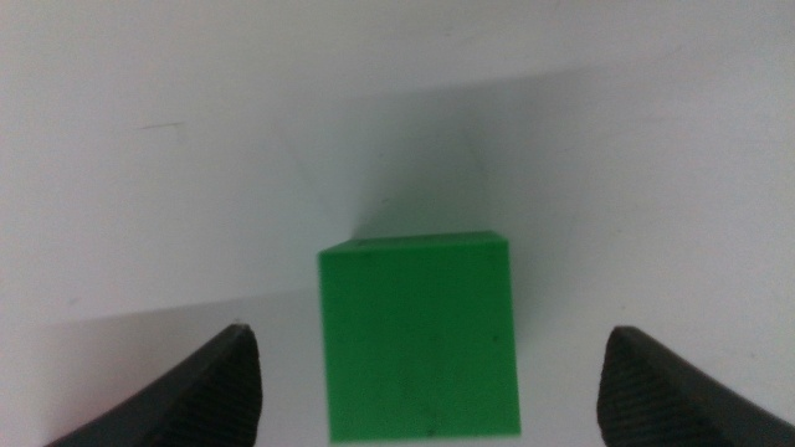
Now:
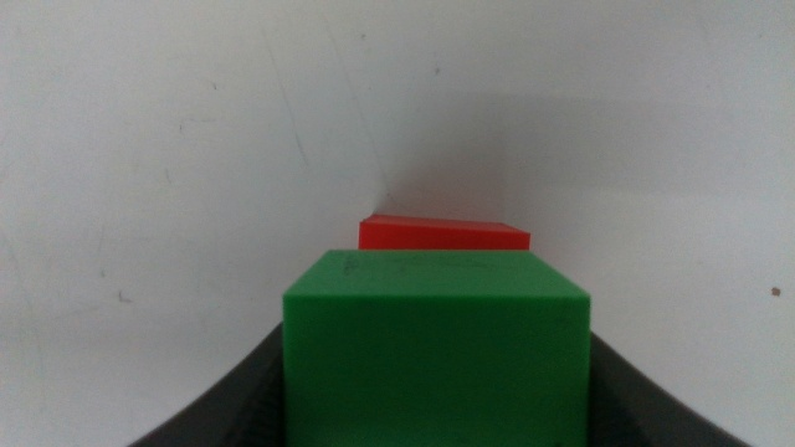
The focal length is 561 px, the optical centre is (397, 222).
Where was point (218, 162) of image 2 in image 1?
out of view
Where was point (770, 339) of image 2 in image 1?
out of view
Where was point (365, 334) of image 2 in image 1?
moved
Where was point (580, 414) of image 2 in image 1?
on the gripper
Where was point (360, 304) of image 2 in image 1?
moved
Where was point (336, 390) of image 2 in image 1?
moved
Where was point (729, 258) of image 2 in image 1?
hidden
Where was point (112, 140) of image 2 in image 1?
out of view
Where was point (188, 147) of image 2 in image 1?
out of view
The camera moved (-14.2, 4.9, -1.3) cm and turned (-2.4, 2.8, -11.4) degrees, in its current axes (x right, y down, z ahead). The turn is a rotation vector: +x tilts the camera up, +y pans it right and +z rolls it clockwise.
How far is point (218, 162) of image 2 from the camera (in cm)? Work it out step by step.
Same point in image 1: out of view, so can't triangulate
Estimated depth ≈ 20.8 cm
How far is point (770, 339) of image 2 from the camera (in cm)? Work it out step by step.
Same point in image 1: out of view, so can't triangulate
Estimated depth ≈ 21.2 cm
